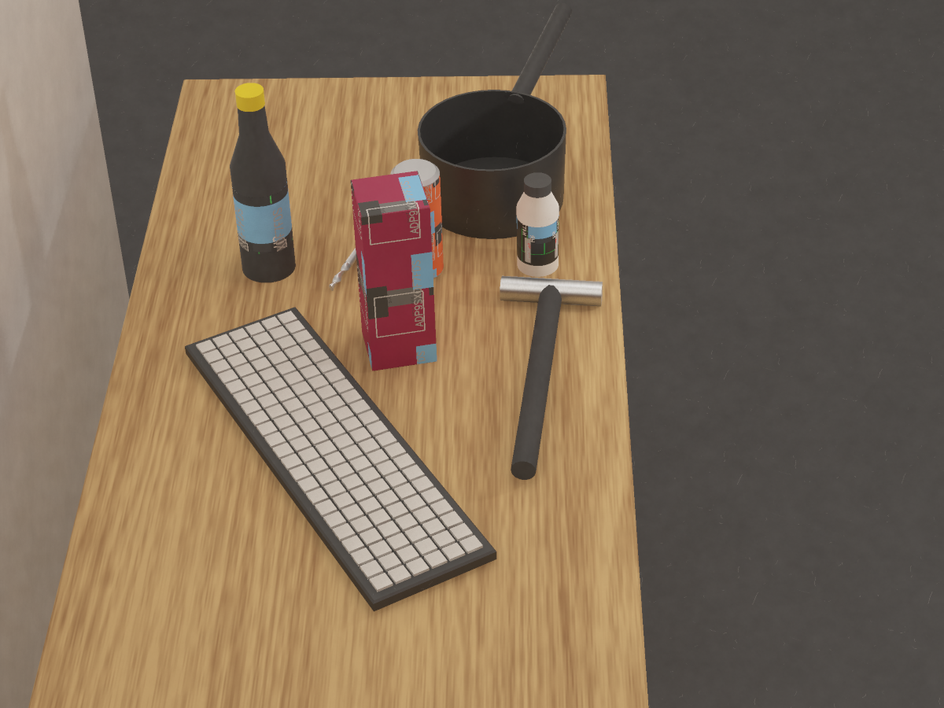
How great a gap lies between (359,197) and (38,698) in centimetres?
58.0

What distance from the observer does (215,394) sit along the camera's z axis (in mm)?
2028

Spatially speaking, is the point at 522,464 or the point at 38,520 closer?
the point at 522,464

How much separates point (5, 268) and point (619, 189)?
1.723 meters

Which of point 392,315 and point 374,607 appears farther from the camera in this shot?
point 392,315

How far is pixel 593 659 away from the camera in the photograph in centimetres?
173.9

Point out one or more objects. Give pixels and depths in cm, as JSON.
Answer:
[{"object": "pot", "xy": [496, 144], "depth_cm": 234.3}, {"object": "keyboard", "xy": [340, 459], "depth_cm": 192.6}]

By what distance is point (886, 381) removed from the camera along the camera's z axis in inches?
125.58

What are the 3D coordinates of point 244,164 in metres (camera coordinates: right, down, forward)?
(-0.243, -0.202, 2.087)

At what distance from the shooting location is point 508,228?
222.4 centimetres

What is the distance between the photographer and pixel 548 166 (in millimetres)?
2200

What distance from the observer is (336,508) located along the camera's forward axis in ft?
6.141

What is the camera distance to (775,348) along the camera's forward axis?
10.702 ft

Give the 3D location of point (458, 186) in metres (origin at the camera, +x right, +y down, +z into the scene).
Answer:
(-0.015, -0.187, 2.195)

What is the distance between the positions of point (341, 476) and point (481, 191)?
43.5 centimetres

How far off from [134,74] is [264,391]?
6.970 ft

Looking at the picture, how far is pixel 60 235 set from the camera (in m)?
2.357

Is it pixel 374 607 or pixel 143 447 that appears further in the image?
pixel 143 447
